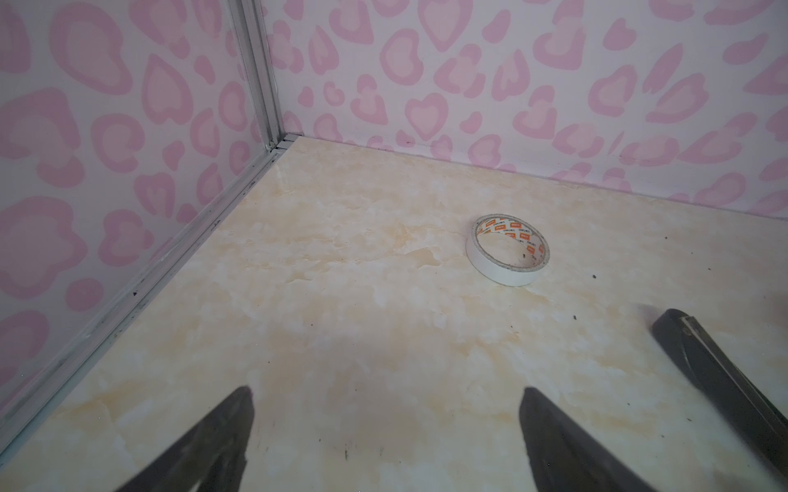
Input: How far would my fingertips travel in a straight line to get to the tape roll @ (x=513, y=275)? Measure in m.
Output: 0.255
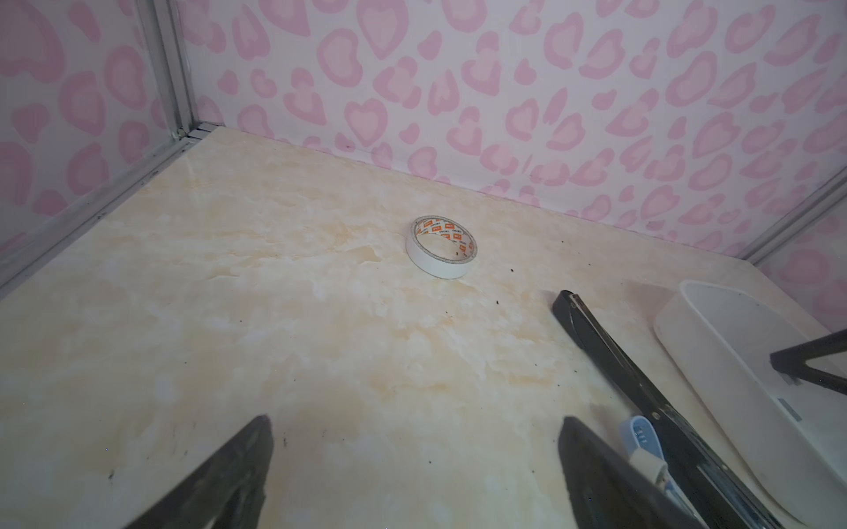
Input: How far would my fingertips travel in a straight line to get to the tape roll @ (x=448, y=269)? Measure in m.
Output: 0.271
